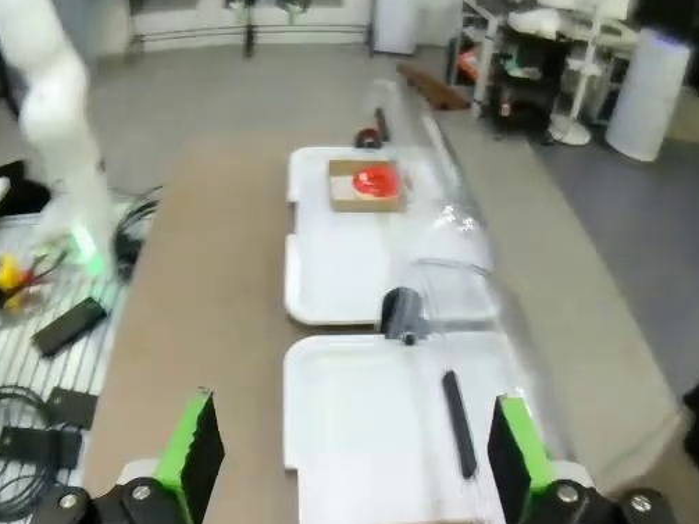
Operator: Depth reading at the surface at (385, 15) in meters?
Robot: I'd say 3.48 metres.
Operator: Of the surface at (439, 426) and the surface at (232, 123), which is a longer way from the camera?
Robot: That's the surface at (232, 123).
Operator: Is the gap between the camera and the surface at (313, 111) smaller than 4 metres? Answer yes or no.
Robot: Yes.
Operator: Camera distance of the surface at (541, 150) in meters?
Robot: It's about 2.86 metres away.
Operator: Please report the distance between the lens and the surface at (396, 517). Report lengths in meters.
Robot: I'd estimate 0.49 metres.
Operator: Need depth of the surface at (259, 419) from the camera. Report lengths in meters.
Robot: About 0.58 metres from the camera.
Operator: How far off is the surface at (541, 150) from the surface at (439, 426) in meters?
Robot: 2.66 metres
